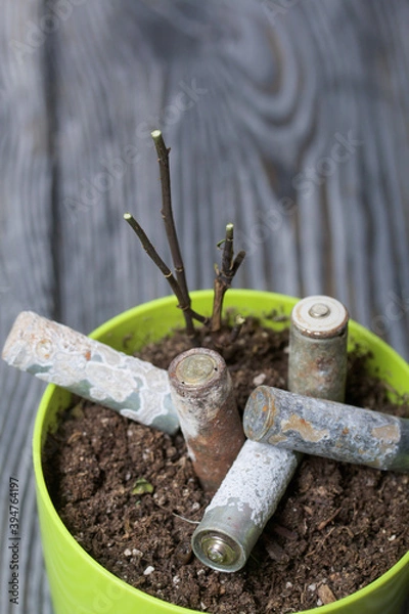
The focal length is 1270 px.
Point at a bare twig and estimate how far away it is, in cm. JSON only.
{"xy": [170, 214], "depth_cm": 32.1}
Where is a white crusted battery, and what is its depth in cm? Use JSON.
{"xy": [243, 506], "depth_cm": 30.7}
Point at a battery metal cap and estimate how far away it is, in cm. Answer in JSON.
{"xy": [319, 316], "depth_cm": 32.4}
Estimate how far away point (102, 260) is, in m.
0.466
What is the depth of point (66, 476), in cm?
34.0
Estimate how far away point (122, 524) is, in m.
0.328
